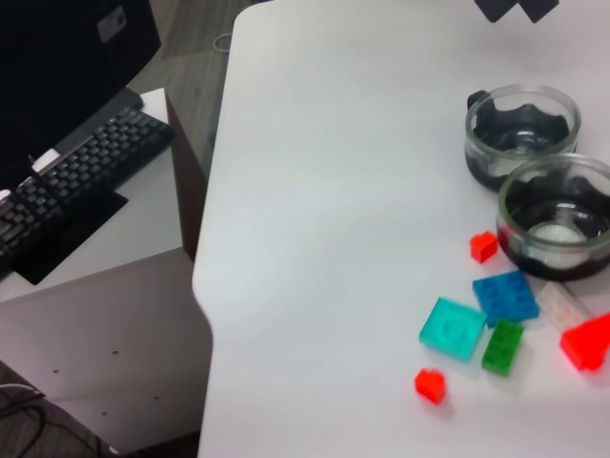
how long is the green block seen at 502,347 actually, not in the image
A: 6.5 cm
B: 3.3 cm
B: 3.3 cm
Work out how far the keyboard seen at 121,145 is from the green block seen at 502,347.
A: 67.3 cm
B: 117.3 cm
A: 67.3 cm
